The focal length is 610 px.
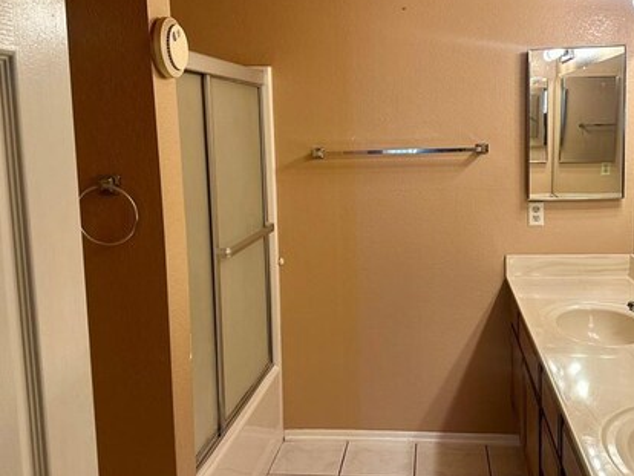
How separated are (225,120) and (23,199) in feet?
5.77

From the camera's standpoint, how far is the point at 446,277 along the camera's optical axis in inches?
113

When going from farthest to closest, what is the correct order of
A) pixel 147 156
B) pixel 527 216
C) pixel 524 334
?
pixel 527 216
pixel 524 334
pixel 147 156

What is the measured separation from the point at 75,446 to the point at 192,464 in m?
1.14

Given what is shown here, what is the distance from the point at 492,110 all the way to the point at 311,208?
0.95 metres

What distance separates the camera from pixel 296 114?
9.33 ft

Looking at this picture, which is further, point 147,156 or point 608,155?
point 608,155

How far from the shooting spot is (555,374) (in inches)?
68.2

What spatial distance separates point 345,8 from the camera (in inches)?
107

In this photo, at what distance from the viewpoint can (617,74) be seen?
254 centimetres

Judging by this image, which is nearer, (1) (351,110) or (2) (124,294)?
(2) (124,294)

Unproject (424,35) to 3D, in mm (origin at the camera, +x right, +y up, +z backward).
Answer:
(485, 908, -2678)

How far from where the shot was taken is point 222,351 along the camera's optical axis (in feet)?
7.89

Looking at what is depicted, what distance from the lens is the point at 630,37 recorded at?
251 centimetres

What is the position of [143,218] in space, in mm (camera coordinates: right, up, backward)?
(-457, 55, -1651)

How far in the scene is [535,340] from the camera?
6.66 ft

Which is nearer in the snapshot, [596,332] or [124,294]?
[124,294]

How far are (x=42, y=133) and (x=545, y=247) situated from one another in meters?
2.45

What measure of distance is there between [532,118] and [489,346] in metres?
1.08

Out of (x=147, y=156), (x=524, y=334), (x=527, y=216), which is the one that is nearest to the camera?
(x=147, y=156)

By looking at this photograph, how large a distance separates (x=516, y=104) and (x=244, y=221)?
51.5 inches

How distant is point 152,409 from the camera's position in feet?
5.72

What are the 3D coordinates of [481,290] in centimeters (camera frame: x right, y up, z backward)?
(77, -24, -284)
